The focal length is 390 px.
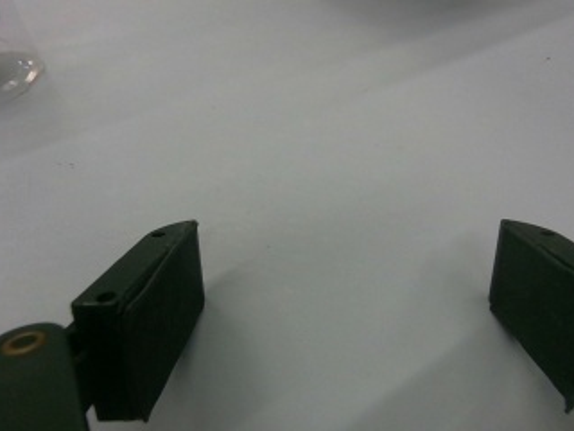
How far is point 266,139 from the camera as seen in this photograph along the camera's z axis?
0.147m

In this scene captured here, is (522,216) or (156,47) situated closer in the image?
(522,216)

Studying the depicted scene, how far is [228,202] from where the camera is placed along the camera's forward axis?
12.8 centimetres

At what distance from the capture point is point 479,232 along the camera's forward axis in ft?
0.379

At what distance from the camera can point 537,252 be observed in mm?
72

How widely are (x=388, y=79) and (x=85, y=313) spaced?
0.495ft

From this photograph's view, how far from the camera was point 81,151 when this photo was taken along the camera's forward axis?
0.480 feet

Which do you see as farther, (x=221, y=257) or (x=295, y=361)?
(x=221, y=257)

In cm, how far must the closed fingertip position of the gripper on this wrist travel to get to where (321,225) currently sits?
1.2

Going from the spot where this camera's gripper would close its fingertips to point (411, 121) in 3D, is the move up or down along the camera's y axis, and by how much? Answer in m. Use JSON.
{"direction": "up", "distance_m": 0.045}

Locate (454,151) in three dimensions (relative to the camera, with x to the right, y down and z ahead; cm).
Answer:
(6.2, -2.3, 13.9)

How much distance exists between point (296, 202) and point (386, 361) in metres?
0.056

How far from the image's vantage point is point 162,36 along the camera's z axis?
19.8 centimetres

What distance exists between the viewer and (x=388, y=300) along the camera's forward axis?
10.3 cm

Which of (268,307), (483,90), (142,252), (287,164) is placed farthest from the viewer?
(483,90)

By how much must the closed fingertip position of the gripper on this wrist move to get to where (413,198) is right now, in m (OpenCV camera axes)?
(0.023, -0.013, 0.013)

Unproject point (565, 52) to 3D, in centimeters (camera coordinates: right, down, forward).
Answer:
(13.6, -8.0, 17.9)

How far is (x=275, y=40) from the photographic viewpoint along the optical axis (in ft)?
0.633

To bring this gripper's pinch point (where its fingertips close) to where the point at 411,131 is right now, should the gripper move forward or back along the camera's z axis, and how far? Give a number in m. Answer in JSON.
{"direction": "forward", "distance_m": 0.034}

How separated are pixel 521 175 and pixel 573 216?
21 millimetres

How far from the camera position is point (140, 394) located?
66 millimetres

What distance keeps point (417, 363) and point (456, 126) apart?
0.316ft

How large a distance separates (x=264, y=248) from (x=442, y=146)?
77mm

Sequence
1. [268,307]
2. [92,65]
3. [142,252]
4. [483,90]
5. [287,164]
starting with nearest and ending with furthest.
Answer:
1. [142,252]
2. [268,307]
3. [287,164]
4. [483,90]
5. [92,65]

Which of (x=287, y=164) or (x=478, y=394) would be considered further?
(x=287, y=164)

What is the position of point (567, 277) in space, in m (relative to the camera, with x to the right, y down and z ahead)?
(0.050, 0.011, 0.065)

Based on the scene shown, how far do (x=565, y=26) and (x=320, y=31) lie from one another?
0.436 feet
